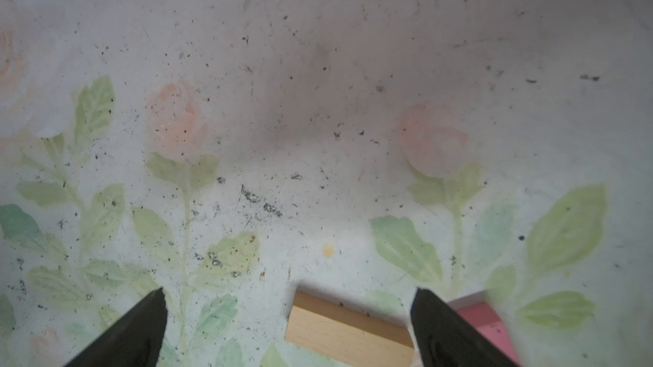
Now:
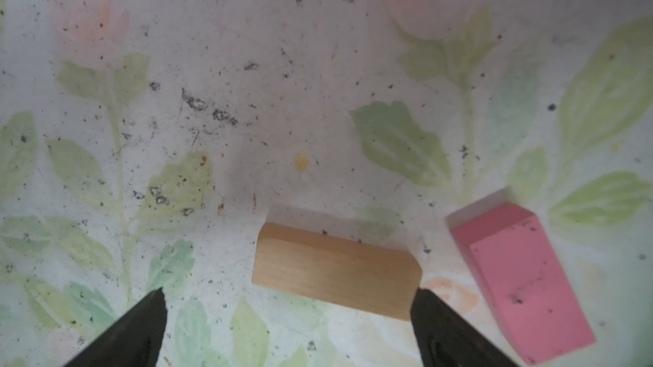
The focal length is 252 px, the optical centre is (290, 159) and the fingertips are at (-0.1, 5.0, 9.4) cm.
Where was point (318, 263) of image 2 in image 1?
[336, 332]
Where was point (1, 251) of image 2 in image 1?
[84, 283]
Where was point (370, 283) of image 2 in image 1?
[374, 351]
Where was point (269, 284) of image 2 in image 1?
[297, 342]
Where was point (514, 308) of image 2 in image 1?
out of view
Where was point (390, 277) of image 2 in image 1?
[389, 349]
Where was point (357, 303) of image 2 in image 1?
[362, 365]
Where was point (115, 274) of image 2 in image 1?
[173, 312]
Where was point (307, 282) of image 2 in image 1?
[326, 344]
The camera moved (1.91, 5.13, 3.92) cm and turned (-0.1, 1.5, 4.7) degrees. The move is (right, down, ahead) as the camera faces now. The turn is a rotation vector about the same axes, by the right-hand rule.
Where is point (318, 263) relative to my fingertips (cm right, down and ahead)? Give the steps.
Match in image 1: (336, 332)
Lens distortion: small, but non-square pixels can throw off triangulation
Estimated depth ~ 11.5 cm
Right of the camera ~ 1.3 cm
Down from the camera ~ 4.4 cm
Offset = (right, down, depth) - fingertips = (1.3, 4.4, 11.5) - (-0.1, 5.0, 9.4) = (1.4, -0.6, 2.1) cm
Between the fingers? no
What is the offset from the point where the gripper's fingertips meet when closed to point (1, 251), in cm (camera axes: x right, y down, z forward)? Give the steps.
Match in image 1: (84, 283)
Lens distortion: small
Corrected for the turn = (84, 283) rotated by (0.1, -1.5, -4.7) degrees = (84, 302)
Parallax in x = 84 - 1 = 83 px
Pixels from centre = 84 - 290 = -206 px
Depth = (focal length * move right - pixels from centre * move ahead) / parallax = (252 * 1.91 - (-206) * 3.92) / 83 = (481.32 - (-807.52)) / 83 = 1288.84 / 83 = 15.5 cm
Right of the camera ~ -17.8 cm
Down from the camera ~ 5.2 cm
Offset = (right, down, depth) - fingertips = (-17.8, 5.2, 15.5) - (-0.1, 5.0, 9.4) = (-17.7, 0.2, 6.1) cm
Between the fingers? no
